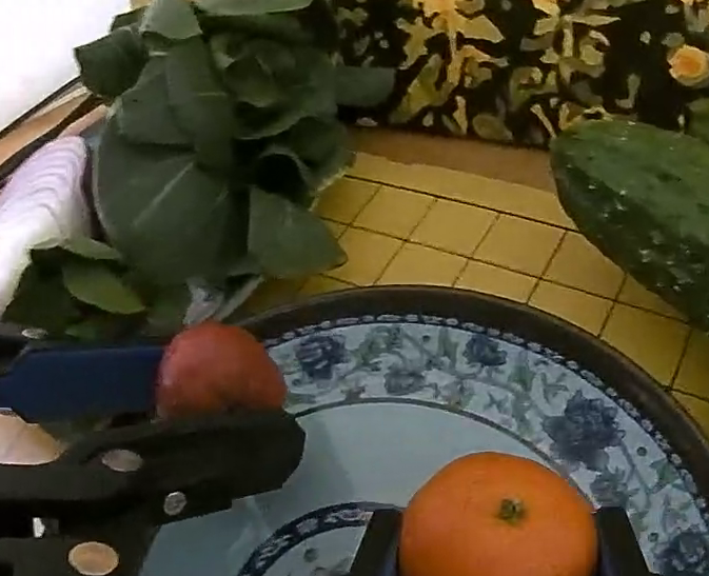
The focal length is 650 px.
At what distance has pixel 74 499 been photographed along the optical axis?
0.291 ft

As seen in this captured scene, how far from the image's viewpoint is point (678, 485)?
0.395 ft

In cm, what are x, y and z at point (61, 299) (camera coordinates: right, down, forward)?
(-8.6, 0.1, 17.5)

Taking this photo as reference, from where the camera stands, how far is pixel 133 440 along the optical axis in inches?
4.35

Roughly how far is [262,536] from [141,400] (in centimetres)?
4.5

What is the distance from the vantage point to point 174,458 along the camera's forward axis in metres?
0.114

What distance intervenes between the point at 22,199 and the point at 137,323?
76mm

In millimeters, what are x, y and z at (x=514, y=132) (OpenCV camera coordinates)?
(57, -59, 231)

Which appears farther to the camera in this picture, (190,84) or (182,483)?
(190,84)

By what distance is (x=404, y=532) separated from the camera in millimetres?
105

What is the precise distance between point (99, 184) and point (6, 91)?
0.294m

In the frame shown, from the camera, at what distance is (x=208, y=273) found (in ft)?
0.619

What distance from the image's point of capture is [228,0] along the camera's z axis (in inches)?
7.53

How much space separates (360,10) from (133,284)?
0.131 meters

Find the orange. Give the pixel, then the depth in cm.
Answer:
(498, 549), 9.2 cm

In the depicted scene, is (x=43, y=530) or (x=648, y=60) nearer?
(x=43, y=530)

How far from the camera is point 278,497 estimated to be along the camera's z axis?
0.158 meters
